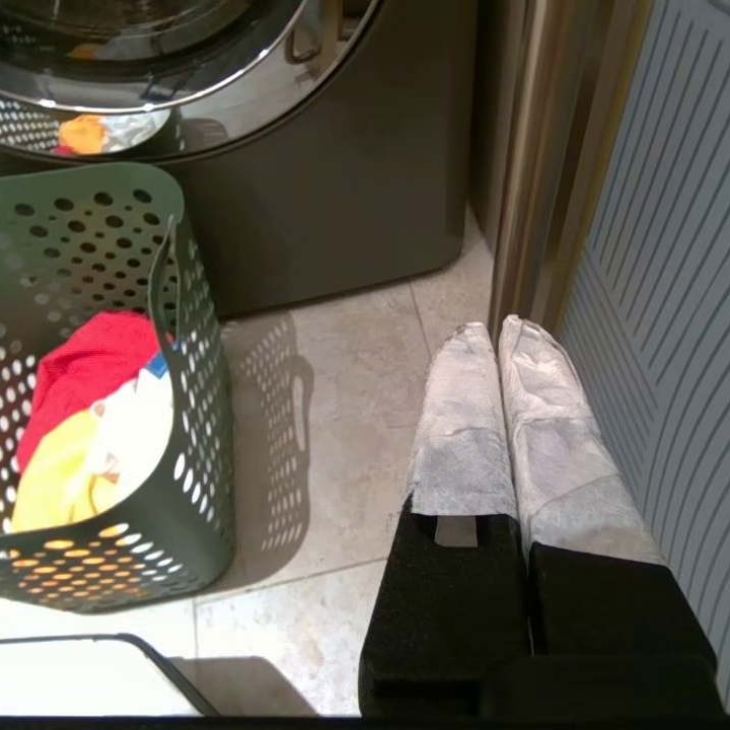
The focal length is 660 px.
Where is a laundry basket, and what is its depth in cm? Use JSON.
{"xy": [21, 251], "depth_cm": 69.9}
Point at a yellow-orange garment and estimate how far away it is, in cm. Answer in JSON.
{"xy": [67, 493], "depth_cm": 67.8}
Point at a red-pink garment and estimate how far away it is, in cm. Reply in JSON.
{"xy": [94, 363], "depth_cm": 76.4}
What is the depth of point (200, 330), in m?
0.648
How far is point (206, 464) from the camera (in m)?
0.615
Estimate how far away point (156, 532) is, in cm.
53.2
